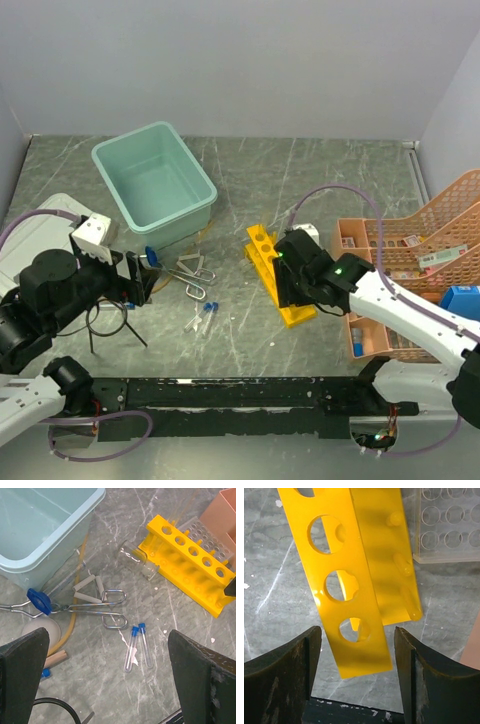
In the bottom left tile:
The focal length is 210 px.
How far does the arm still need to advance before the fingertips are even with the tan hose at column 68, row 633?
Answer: approx. 12.3 cm
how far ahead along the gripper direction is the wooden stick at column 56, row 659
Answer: approx. 7.6 cm
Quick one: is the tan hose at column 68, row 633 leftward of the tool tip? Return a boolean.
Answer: true
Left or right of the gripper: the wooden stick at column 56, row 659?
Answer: left
